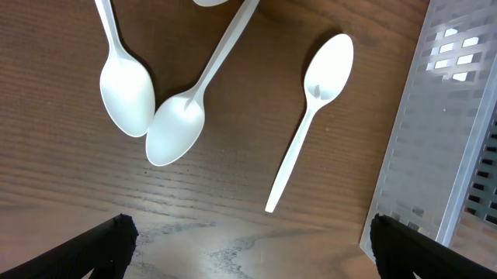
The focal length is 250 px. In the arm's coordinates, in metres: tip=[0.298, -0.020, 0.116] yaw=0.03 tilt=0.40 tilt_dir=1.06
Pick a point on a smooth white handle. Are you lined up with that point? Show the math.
Smooth white handle: at (296, 146)
Going straight down, the gripper lands at: (218, 161)
Error right in the picture ≈ 0.071 m
Error up in the picture ≈ 0.011 m
Picture right, in the arm's axes = (cos(yaw), sin(yaw)) = (cos(0.03), sin(0.03)) = (1.000, 0.030)
Picture up, in the arm's axes = (-sin(yaw), cos(yaw)) = (-0.030, 1.000)
Move = error right * picture right + error up * picture up = 0.071 * (1.000, 0.030) + 0.011 * (-0.030, 1.000) = (0.071, 0.013) m
New position = tip + move = (0.298, -0.020) + (0.071, 0.013) = (0.369, -0.007) m
Length of the move = sqrt(0.071^2 + 0.013^2) = 0.072 m
Lined up (within 0.02 m)? 0.072 >= 0.02, so no
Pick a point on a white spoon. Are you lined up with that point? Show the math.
White spoon: at (330, 67)
Going straight down, the gripper lands at: (218, 161)
Error right in the picture ≈ 0.097 m
Error up in the picture ≈ 0.082 m
Picture right, in the arm's axes = (cos(yaw), sin(yaw)) = (cos(0.03), sin(0.03)) = (1.000, 0.030)
Picture up, in the arm's axes = (-sin(yaw), cos(yaw)) = (-0.030, 1.000)
Move = error right * picture right + error up * picture up = 0.097 * (1.000, 0.030) + 0.082 * (-0.030, 1.000) = (0.095, 0.085) m
New position = tip + move = (0.298, -0.020) + (0.095, 0.085) = (0.393, 0.065) m
Length of the move = sqrt(0.095^2 + 0.085^2) = 0.127 m
Lined up (within 0.02 m)? 0.127 >= 0.02, so no
